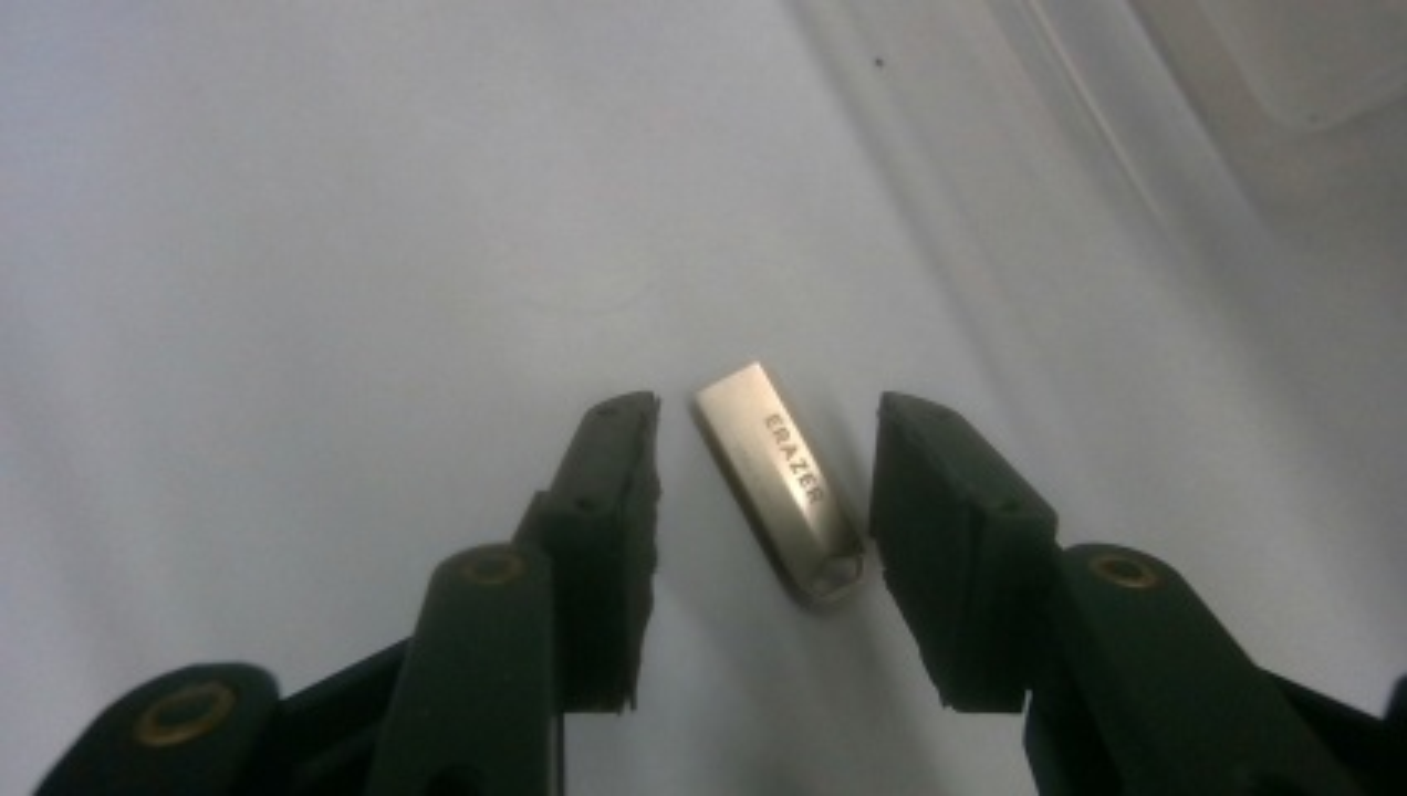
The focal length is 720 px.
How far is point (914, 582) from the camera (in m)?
0.08
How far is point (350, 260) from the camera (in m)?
0.12
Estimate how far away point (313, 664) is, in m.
0.11
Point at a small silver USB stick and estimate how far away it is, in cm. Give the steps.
Location: (781, 485)
Endpoints: (719, 378), (845, 596)
Size in pixels = sqrt((845 - 719)**2 + (596 - 378)**2) = 252 px
Physical size ~ 3.9 cm
Distance from the camera = focal length * physical size / size in pixels = 720 * 3.9 / 252 = 11.1 cm
